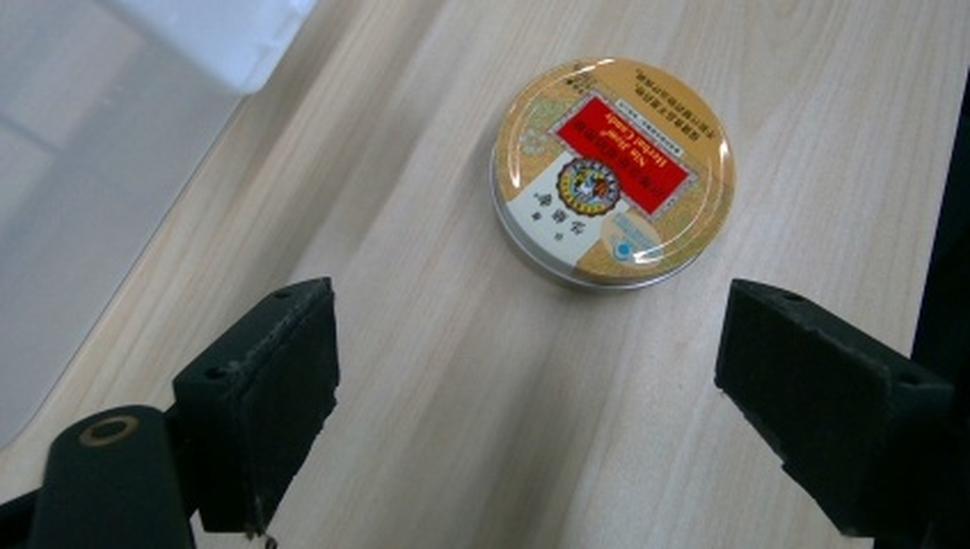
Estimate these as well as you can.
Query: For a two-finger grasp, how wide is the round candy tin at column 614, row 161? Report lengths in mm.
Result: ~70 mm
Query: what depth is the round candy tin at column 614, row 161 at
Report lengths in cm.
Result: ~14.4 cm
